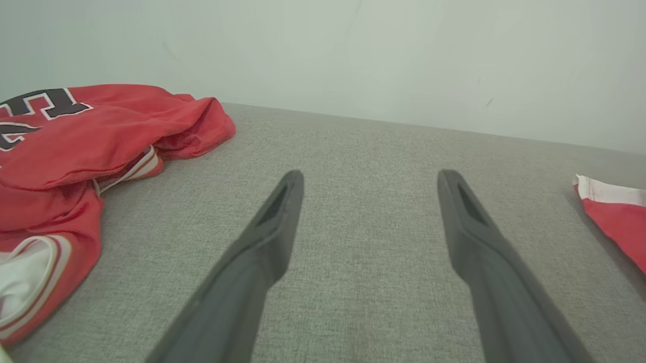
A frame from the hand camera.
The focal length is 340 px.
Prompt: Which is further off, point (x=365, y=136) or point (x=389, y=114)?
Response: point (x=389, y=114)

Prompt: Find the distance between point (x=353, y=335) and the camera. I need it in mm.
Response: approx. 189 millimetres

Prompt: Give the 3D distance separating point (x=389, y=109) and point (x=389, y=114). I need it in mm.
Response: approx. 11 millimetres

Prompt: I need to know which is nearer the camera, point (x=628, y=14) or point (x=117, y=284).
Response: point (x=117, y=284)

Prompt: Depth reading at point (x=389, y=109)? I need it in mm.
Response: approx. 607 millimetres

